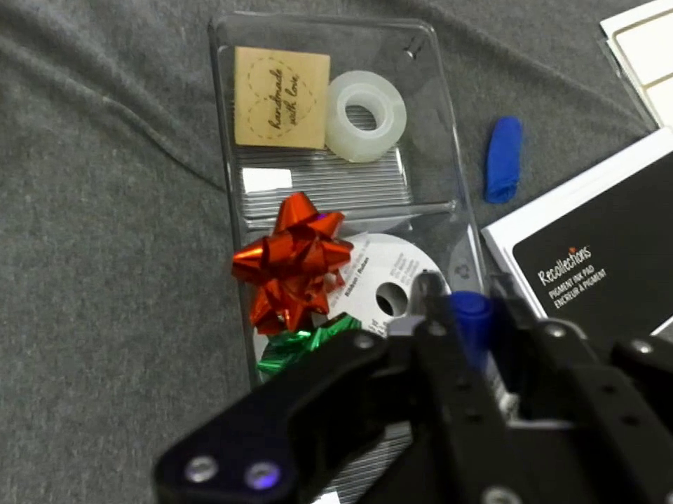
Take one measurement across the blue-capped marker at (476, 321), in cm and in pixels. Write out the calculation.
Physical size ≈ 2.1 cm
Opposite edges: (467, 291), (487, 355)
Size in the image = √((487 − 467)² + (355 − 291)²) = 67 px
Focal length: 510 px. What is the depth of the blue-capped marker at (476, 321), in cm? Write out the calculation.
Distance = focal length × physical size ÷ size in the image = 510 × 2.1 ÷ 67 = 16.0 cm
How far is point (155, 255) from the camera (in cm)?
27.5
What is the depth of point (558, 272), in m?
0.338
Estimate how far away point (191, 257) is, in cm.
28.0
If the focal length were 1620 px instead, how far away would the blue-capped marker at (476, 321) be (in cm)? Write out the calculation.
Distance = focal length × physical size ÷ size in the image = 1620 × 2.1 ÷ 67 = 50.8 cm
